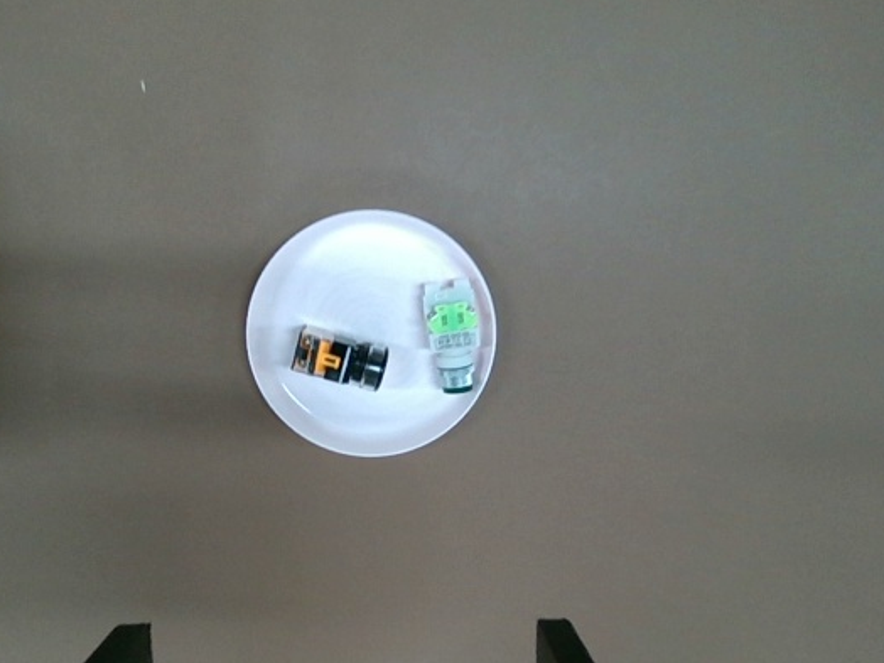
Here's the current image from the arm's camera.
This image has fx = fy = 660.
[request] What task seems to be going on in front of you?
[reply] Picking or placing switch-like parts
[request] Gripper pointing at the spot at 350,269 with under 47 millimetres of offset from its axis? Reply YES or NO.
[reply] NO.
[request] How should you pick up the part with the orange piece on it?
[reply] Close your jaws gently across its narrow sides and lift it straight up off the plate.
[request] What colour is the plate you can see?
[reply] The plate is white.
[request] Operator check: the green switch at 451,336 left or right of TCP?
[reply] right
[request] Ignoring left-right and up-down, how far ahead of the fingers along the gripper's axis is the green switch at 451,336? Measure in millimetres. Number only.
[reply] 315
